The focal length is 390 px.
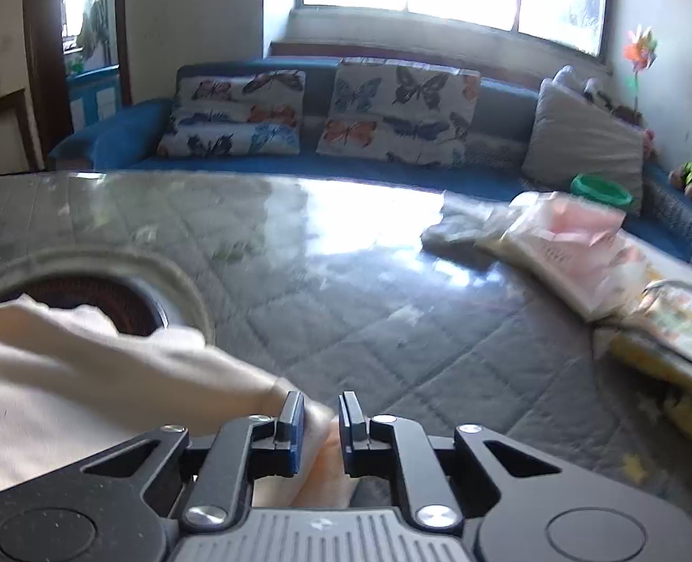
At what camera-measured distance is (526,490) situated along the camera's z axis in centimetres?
6.1

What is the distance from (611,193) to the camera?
1.29 metres

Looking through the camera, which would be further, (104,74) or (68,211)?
(104,74)

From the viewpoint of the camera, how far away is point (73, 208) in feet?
1.27

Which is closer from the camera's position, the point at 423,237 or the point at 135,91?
the point at 423,237

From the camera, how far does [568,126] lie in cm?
142.8

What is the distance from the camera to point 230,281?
28.6cm

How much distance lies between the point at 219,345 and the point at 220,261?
0.311 ft

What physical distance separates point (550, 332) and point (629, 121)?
2.21 meters

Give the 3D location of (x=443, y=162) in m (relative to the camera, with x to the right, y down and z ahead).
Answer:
(0.399, -0.480, 1.520)

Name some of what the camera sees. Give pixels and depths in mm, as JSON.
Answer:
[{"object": "packets", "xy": [580, 257], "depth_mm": 275}]

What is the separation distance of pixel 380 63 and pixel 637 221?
1.24 meters

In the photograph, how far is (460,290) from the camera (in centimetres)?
29.7

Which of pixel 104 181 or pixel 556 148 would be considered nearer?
pixel 104 181

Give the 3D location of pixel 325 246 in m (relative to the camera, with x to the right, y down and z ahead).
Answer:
(-0.018, -0.030, 0.335)

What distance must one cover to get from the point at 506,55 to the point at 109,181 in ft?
7.79

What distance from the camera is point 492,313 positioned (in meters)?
0.28

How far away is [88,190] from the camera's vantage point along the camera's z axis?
1.406 feet
